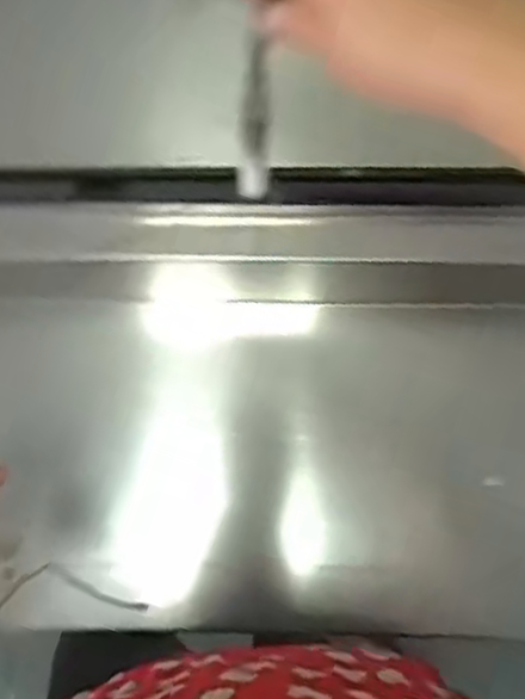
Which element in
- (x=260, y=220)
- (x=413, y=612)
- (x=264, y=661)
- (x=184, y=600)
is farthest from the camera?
(x=184, y=600)

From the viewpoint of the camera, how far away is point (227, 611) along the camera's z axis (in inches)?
36.75

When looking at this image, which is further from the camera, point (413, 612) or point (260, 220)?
point (413, 612)

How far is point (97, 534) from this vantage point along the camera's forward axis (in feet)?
3.072

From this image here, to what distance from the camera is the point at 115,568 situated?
94.8 cm

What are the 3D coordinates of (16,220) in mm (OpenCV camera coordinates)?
(-182, -95, 653)

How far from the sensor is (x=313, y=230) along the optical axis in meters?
0.678

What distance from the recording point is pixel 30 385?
865 mm

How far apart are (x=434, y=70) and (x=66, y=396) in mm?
622

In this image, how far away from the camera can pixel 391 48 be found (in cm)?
35.7

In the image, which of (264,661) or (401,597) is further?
(401,597)

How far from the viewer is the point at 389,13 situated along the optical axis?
0.353m

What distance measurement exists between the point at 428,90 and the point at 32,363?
23.05 inches

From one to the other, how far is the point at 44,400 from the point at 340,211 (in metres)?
0.383

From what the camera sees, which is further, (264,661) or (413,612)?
(413,612)

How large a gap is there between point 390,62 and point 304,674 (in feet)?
0.942

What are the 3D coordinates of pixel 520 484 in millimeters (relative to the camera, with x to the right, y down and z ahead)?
(251, 132, 882)

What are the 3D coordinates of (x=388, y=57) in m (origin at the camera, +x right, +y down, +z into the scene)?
(0.049, -0.115, 0.359)

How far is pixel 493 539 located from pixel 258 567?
24.0cm

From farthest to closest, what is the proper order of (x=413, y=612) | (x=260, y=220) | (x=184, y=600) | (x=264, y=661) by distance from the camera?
(x=184, y=600)
(x=413, y=612)
(x=260, y=220)
(x=264, y=661)

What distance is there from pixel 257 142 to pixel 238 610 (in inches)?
21.84

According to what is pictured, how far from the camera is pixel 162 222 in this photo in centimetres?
66.0

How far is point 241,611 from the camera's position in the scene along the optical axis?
92.7 cm
